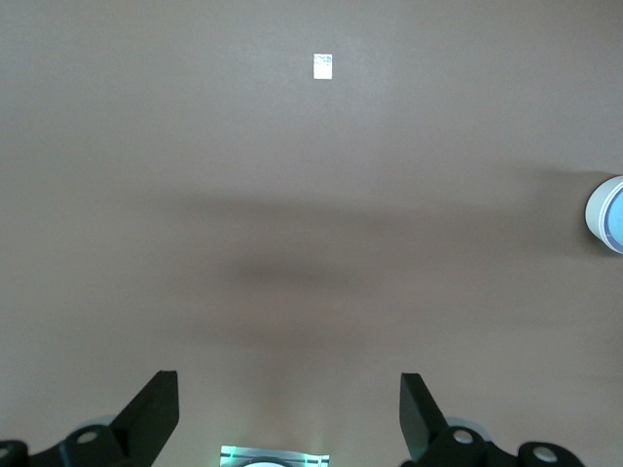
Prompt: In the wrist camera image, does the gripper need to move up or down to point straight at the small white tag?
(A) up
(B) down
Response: (A) up

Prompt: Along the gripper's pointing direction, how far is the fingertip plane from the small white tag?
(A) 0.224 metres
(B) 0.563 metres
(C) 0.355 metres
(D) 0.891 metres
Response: (C) 0.355 metres

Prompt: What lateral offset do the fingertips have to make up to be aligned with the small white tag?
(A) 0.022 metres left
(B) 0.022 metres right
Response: (B) 0.022 metres right

